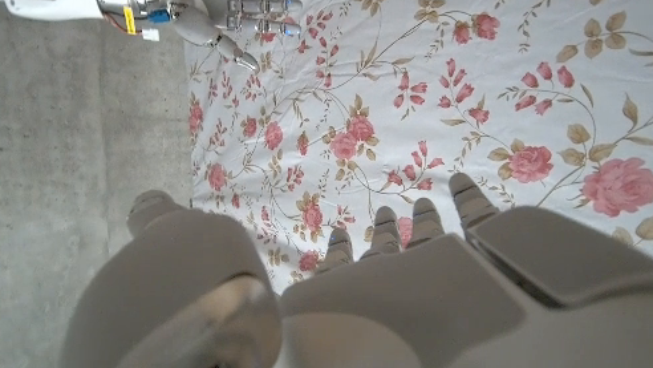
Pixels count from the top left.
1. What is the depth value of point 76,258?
Approximately 841 millimeters.
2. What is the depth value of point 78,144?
Approximately 784 millimeters.
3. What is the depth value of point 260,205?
Approximately 758 millimeters.
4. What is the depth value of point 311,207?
Approximately 657 millimeters.
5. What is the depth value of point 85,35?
Approximately 746 millimeters.
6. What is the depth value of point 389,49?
Approximately 533 millimeters.
